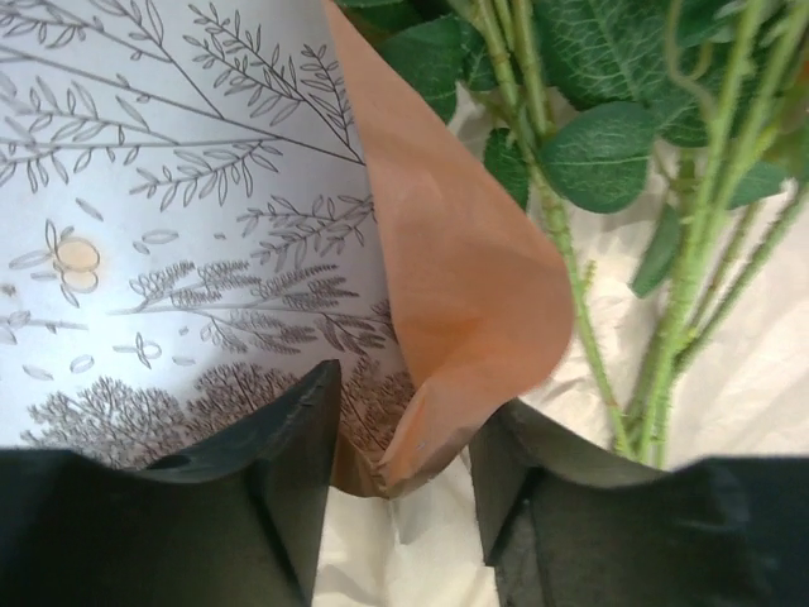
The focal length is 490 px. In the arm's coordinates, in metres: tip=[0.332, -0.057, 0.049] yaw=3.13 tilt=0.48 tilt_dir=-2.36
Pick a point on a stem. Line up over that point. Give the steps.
Stem: at (781, 224)
Going straight down, the gripper lands at: (400, 371)
Error right in the picture: about 0.162 m
Error up in the picture: about 0.026 m
Picture right, in the arm's axes = (cos(yaw), sin(yaw)) = (cos(3.13), sin(3.13)) = (-1.000, 0.012)
Picture up, in the arm's axes = (-sin(yaw), cos(yaw)) = (-0.012, -1.000)
Move = error right * picture right + error up * picture up = 0.162 * (-1.000, 0.012) + 0.026 * (-0.012, -1.000) = (-0.162, -0.024) m
Target = tip + move = (0.332, -0.057) + (-0.162, -0.024) = (0.170, -0.081) m
Length of the move = sqrt((-0.162)^2 + (-0.024)^2) = 0.164 m
Lined up before the move (within 0.02 m)? 0.164 >= 0.02, so no
